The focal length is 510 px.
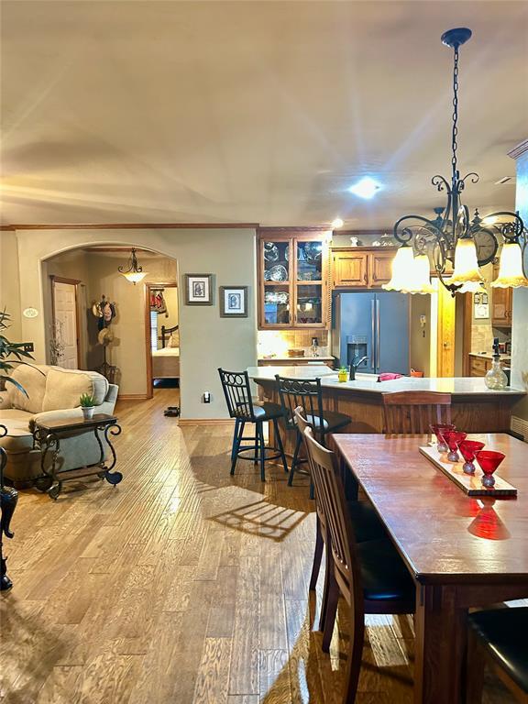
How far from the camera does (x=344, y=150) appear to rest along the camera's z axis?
3.51 m

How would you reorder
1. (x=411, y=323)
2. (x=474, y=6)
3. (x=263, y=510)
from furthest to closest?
(x=411, y=323), (x=263, y=510), (x=474, y=6)

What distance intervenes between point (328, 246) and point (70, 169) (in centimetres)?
361

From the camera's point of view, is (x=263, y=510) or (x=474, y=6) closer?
(x=474, y=6)

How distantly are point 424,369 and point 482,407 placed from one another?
13.8ft

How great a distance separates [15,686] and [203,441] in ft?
12.4

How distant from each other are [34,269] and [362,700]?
594 centimetres

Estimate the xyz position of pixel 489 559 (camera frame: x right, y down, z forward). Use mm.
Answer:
(627, 576, 1415)

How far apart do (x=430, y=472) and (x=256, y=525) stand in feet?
5.43

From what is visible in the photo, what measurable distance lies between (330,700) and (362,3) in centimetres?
256

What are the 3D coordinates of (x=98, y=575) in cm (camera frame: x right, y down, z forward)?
(-92, 125, 284)

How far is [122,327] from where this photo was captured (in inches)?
343

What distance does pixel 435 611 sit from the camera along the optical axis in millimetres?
1407

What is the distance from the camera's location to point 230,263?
6441mm

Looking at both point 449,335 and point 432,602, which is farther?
point 449,335

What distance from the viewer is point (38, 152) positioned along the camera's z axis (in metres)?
3.48

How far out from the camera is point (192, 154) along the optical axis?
356 cm

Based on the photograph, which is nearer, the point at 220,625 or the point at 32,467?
the point at 220,625

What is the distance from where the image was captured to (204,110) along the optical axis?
2.80 metres

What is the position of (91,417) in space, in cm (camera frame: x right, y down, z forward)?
(-146, 55, 432)

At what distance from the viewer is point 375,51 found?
2.19 meters

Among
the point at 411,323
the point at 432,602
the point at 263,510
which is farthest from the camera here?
the point at 411,323

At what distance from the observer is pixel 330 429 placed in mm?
3859
